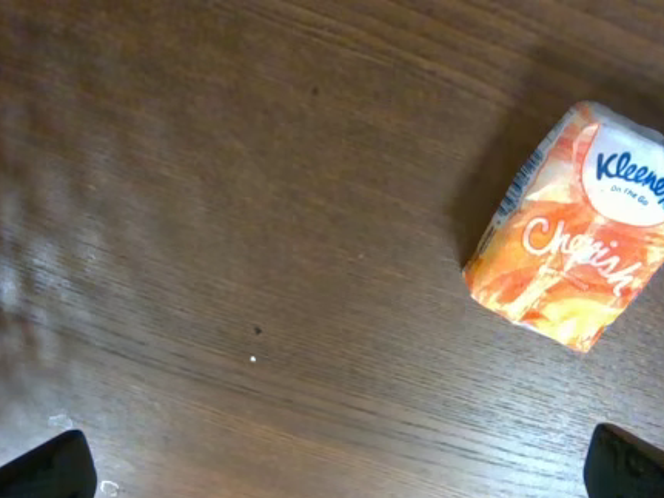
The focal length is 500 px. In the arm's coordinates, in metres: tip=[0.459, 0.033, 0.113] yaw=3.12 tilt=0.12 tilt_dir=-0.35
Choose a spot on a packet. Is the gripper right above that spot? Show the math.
Packet: at (613, 193)
Spot straight below the gripper: (374, 242)
Offset right in the image ≈ 0.076 m
Offset up in the image ≈ 0.031 m
Image right, in the arm's axes = (cos(yaw), sin(yaw)) = (cos(3.12), sin(3.12)) = (-1.000, 0.022)
Image up, in the arm's axes = (-sin(yaw), cos(yaw)) = (-0.022, -1.000)
Move = offset right * image right + offset up * image up = 0.076 * (-1.000, 0.022) + 0.031 * (-0.022, -1.000) = (-0.077, -0.029) m
New position = tip + move = (0.459, 0.033) + (-0.077, -0.029) = (0.382, 0.004) m
Length of the move = sqrt((-0.077)^2 + (-0.029)^2) = 0.082 m
Lined up (within 0.02 m)? 0.082 >= 0.02, so no
